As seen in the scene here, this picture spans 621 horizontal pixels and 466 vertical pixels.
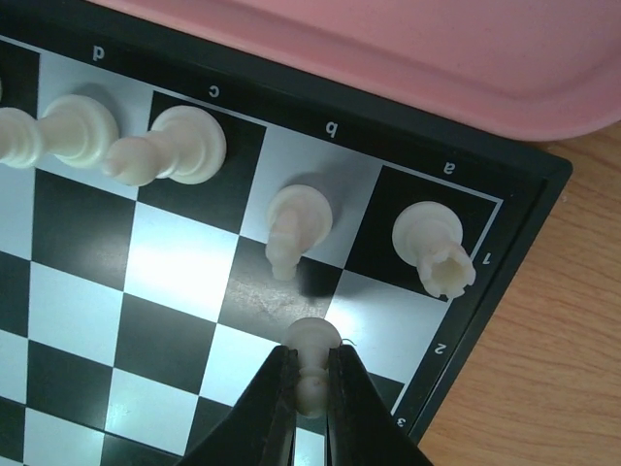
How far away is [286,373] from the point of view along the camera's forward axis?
76 millimetres

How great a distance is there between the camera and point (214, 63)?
9.5cm

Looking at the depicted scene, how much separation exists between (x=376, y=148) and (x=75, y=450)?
0.163 meters

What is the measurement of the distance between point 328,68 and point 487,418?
0.444ft

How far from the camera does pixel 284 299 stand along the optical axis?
116 mm

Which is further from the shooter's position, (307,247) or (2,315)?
(2,315)

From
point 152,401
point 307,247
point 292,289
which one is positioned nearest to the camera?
point 307,247

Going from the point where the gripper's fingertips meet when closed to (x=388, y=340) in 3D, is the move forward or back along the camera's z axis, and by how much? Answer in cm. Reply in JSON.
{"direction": "forward", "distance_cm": 2.1}

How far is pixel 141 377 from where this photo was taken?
132 mm

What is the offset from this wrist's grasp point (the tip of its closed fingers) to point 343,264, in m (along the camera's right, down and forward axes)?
(0.008, -0.025, 0.014)

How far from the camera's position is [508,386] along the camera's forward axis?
0.445 feet

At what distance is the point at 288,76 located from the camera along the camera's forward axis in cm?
9.5

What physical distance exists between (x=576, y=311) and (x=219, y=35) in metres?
0.136

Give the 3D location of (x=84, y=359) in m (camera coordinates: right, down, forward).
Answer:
(-0.080, 0.045, 0.132)

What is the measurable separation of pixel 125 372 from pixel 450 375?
110 millimetres

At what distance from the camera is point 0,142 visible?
0.072 metres

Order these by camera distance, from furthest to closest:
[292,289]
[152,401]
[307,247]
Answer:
1. [152,401]
2. [292,289]
3. [307,247]

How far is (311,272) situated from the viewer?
112mm

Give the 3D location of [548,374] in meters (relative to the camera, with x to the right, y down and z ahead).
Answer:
(0.084, 0.050, 0.132)

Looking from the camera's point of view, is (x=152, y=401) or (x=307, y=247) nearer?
(x=307, y=247)

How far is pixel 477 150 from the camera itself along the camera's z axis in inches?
3.76

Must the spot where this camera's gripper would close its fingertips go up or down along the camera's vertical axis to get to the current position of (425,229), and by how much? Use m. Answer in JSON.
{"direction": "up", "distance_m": 0.035}

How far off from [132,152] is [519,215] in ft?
0.308

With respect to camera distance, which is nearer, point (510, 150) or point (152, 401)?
point (510, 150)

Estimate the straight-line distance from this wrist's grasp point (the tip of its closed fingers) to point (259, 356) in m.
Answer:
0.035

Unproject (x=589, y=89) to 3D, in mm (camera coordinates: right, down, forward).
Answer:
(72, -37, 98)

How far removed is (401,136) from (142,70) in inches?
2.72
